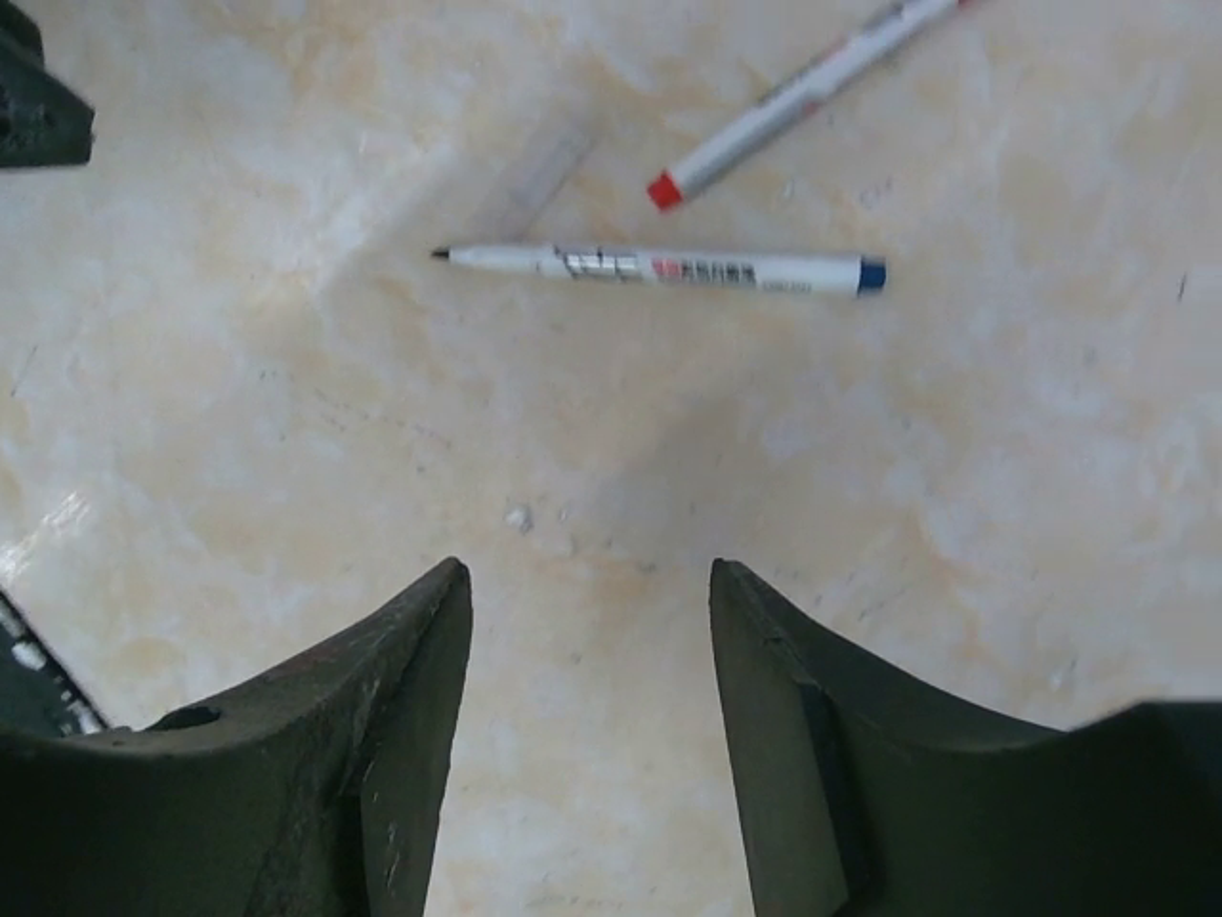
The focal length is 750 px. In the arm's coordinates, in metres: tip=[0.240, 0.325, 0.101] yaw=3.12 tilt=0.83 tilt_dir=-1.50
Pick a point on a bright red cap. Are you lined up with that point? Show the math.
Bright red cap: pixel (663, 191)
Going straight down, the gripper lands at: (621, 515)
Gap right in the image ≈ 0.012 m
Gap up in the image ≈ 0.096 m
Image right, in the arm's axes = (cos(yaw), sin(yaw)) = (cos(3.12), sin(3.12)) = (-1.000, 0.022)
Image up, in the arm's axes = (-sin(yaw), cos(yaw)) = (-0.022, -1.000)
Move = gap right × image right + gap up × image up = 0.012 × (-1.000, 0.022) + 0.096 × (-0.022, -1.000) = (-0.014, -0.096) m
Goal = tip + move = (0.240, 0.325) + (-0.014, -0.096) = (0.226, 0.229) m
Distance to move = √((-0.014)² + (-0.096)²) = 0.097 m
Lined up (within 0.02 m)? 0.097 ≥ 0.02, so no
